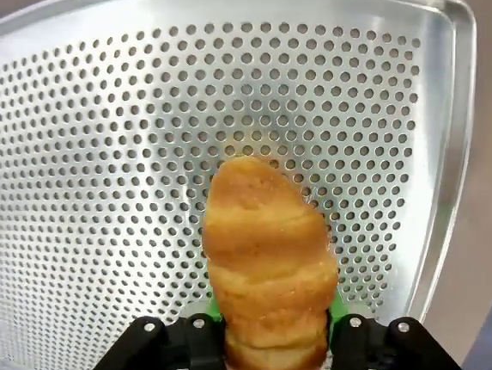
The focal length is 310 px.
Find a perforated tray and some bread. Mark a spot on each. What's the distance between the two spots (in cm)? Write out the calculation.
Perforated tray: pixel (136, 86), depth: about 12.8 cm
Bread: pixel (271, 262), depth: about 10.0 cm
Offset across the image: about 9.6 cm
Depth offset = 12.8 - 10.0 = 2.8 cm
Total distance = sqrt(offset across the image^2 + depth offset^2) = sqrt(9.6^2 + 2.8^2) = 10.0 cm
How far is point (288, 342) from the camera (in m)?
0.101
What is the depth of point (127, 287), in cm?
16.8
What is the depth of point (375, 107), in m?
0.141
